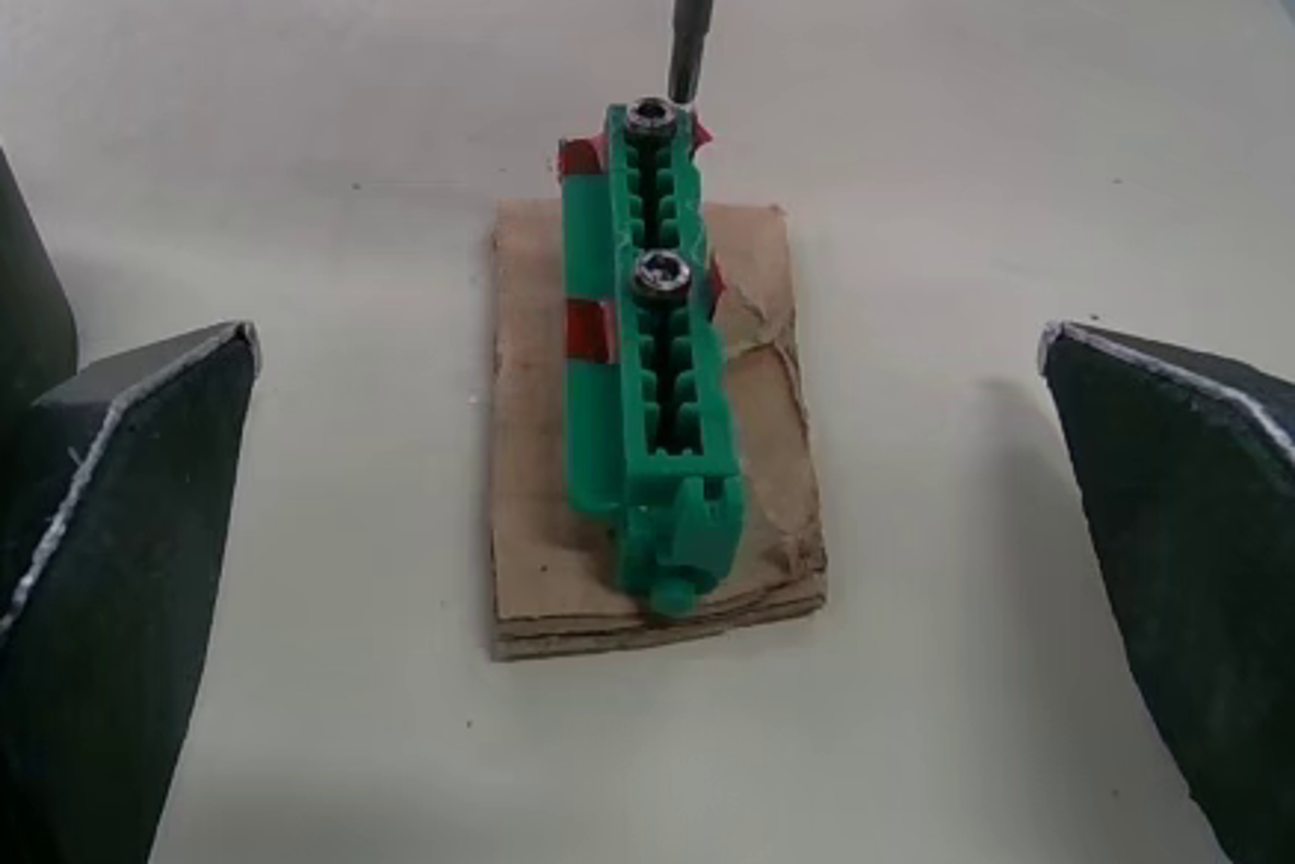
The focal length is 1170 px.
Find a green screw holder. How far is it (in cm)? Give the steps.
Position in the image: (651, 418)
Edges: (567, 367), (723, 350)
Span in pixels = √((723 − 567)² + (367 − 350)²) = 157 px
True span ≈ 1.3 cm
Depth = focal length × true span ÷ span in pixels = 1170 × 1.3 ÷ 157 = 9.7 cm
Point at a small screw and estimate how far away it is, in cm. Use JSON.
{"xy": [663, 276], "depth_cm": 9.0}
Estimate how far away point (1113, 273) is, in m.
0.117
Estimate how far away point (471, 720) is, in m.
0.085
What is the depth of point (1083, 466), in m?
0.096
